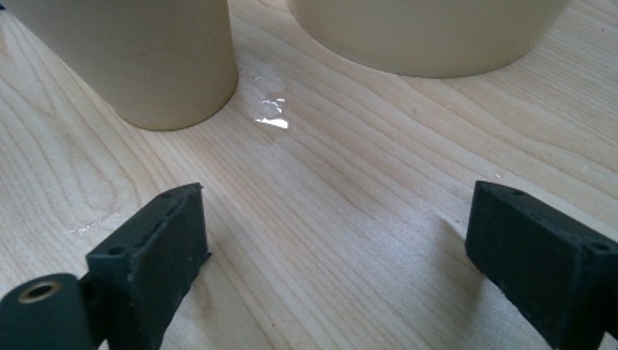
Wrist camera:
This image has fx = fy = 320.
[request] Which one is deeper in the image, the spot at pixel x=359, y=50 or the cup located at x=131, y=59? Answer in a sentence.
[reply] My answer is the spot at pixel x=359, y=50.
[request] What's the camera's distance to the canister located at x=430, y=34? Answer in a sentence.
[reply] It's roughly 0.116m from the lens.
[request] Which is nearer to us in this shot, the spot at pixel x=542, y=248 or the spot at pixel x=607, y=218? Tell me briefly.
[reply] The spot at pixel x=542, y=248, I think.
